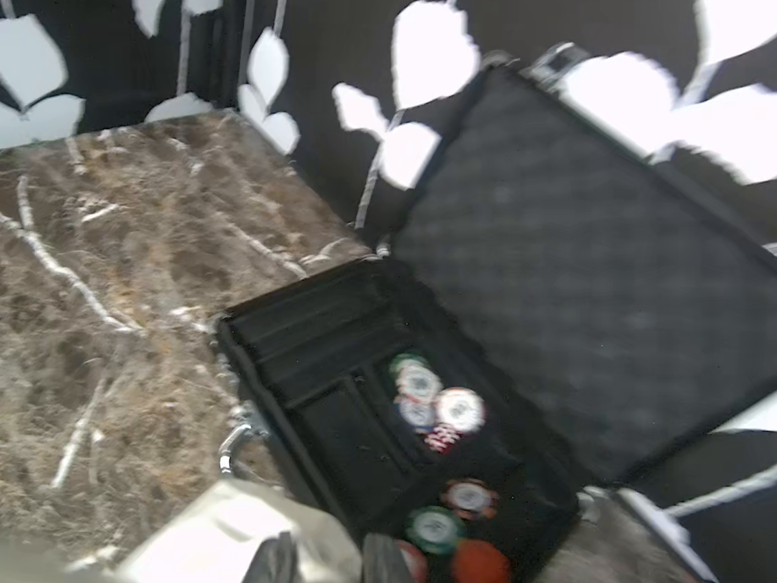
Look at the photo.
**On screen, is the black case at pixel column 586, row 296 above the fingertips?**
Yes.

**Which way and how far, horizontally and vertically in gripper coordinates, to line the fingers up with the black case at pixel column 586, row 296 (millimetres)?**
Move the gripper 207 mm right and 77 mm down.

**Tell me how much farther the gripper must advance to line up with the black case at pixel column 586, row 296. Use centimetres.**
Approx. 26.4 cm.

